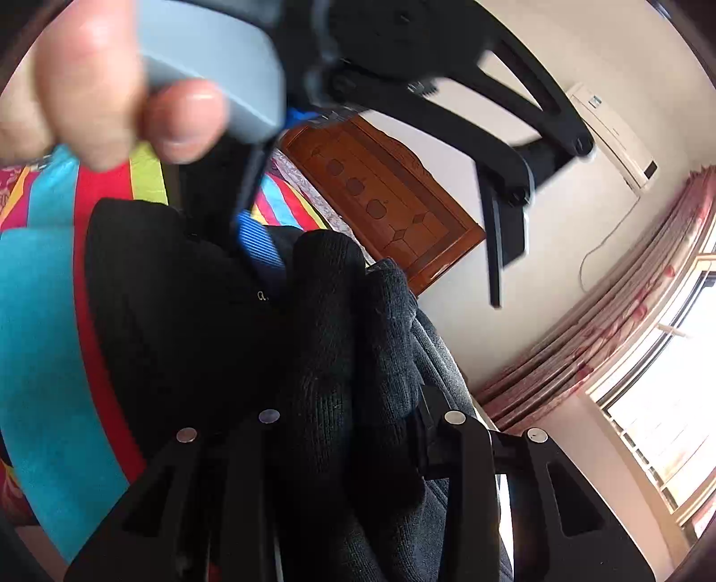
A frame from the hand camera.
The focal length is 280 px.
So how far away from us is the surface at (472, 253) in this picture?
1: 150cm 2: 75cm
1

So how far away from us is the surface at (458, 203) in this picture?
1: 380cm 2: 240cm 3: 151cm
3

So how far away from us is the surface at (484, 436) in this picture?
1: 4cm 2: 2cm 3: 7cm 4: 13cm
3

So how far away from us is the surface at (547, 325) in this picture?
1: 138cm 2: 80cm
1

